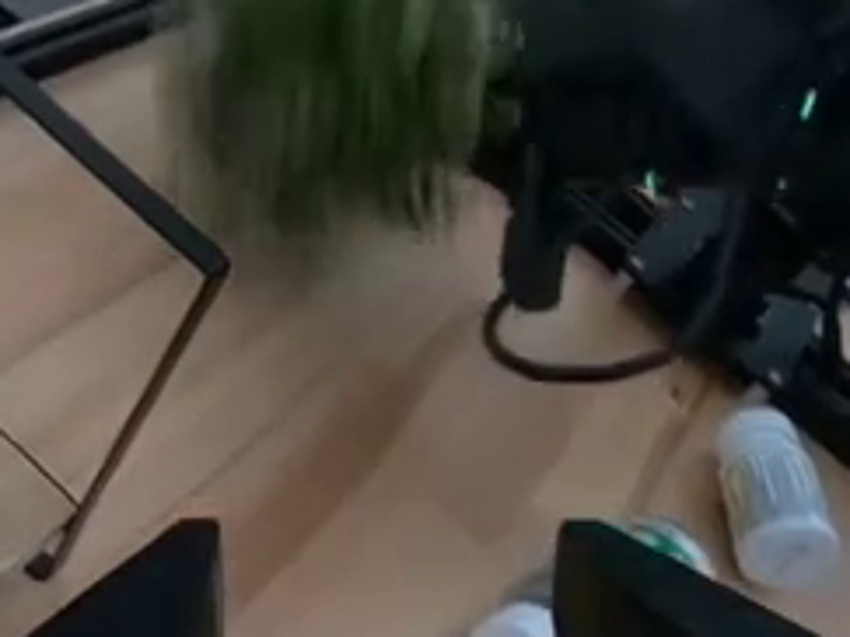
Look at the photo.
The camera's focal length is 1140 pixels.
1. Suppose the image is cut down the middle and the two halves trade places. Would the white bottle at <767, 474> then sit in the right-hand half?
no
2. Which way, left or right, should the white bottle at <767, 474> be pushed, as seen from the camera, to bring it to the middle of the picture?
left
